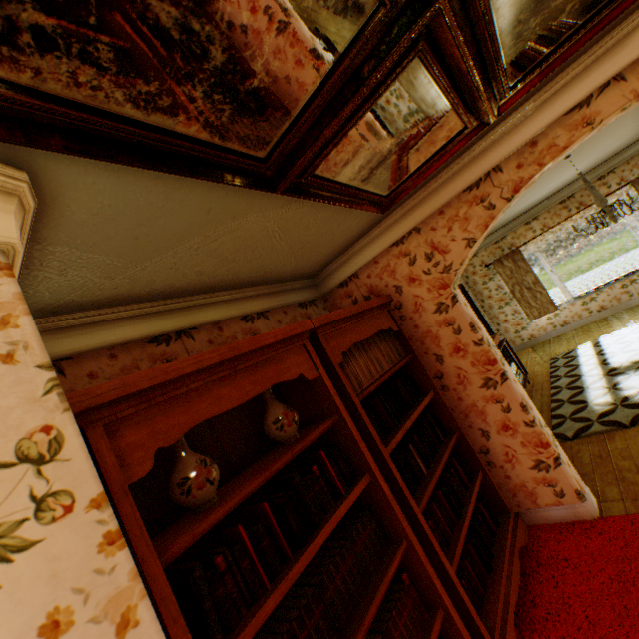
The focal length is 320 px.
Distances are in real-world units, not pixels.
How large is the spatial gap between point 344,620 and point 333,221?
8.13 ft

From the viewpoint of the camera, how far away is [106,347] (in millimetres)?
1966

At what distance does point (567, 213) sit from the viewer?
7809 millimetres

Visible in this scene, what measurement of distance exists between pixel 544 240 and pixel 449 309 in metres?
7.15

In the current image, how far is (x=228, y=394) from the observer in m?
1.56

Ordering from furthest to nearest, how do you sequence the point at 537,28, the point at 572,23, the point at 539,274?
1. the point at 539,274
2. the point at 572,23
3. the point at 537,28

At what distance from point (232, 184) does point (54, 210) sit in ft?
2.22

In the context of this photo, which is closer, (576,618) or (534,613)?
(576,618)

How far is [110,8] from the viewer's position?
0.75m

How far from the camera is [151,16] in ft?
2.64

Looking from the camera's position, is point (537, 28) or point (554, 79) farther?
point (554, 79)

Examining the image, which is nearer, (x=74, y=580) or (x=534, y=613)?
(x=74, y=580)

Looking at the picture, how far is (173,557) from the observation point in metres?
1.13

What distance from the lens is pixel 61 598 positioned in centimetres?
70

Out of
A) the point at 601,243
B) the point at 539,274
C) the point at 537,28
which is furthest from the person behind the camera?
the point at 539,274

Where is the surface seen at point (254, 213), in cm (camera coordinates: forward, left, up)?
(189, 39, 63)

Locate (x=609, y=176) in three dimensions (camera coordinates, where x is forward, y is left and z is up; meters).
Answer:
(7.27, -6.60, 3.26)

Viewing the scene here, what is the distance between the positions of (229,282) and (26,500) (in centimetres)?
203

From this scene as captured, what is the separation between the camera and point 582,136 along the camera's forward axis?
2.31 m

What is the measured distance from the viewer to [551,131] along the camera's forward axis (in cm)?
238

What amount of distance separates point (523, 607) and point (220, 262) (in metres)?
3.28

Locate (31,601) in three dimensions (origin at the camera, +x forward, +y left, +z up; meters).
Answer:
(0.67, 0.60, -0.59)

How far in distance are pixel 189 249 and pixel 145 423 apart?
104 cm
